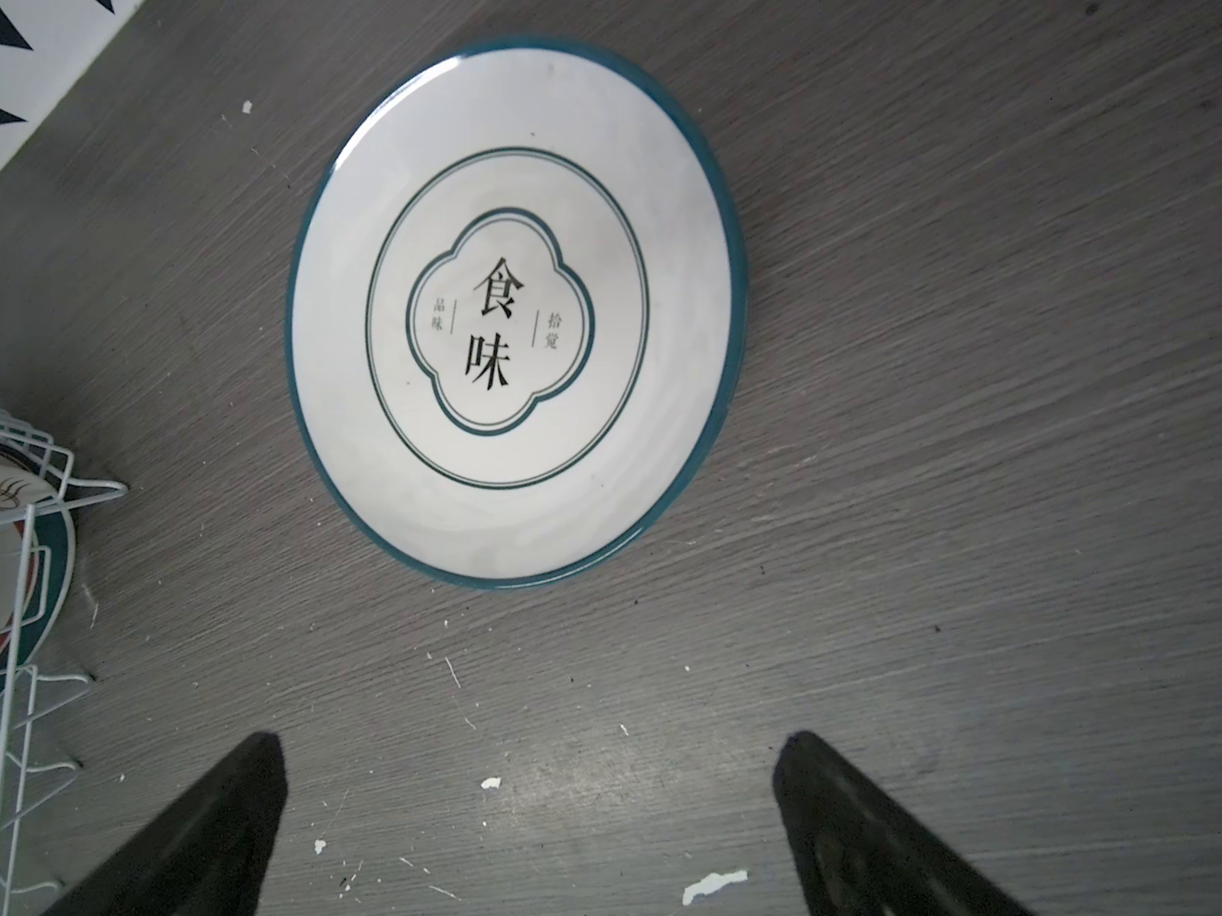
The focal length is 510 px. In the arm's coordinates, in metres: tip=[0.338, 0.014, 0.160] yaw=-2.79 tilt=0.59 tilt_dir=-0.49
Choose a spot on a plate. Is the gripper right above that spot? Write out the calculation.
Plate: at (518, 300)
Where the gripper would land: (677, 574)
Error right in the picture ≈ -0.066 m
Error up in the picture ≈ 0.113 m
Picture right, in the arm's axes = (cos(yaw), sin(yaw)) = (cos(-2.79), sin(-2.79)) = (-0.939, -0.344)
Picture up, in the arm's axes = (-sin(yaw), cos(yaw)) = (0.344, -0.939)
Move = error right × picture right + error up × picture up = -0.066 × (-0.939, -0.344) + 0.113 × (0.344, -0.939) = (0.101, -0.083) m
Goal = tip + move = (0.338, 0.014) + (0.101, -0.083) = (0.439, -0.069) m
Length of the move = √(0.101² + (-0.083)²) = 0.131 m
Lined up (within 0.02 m)? 0.131 ≥ 0.02, so no
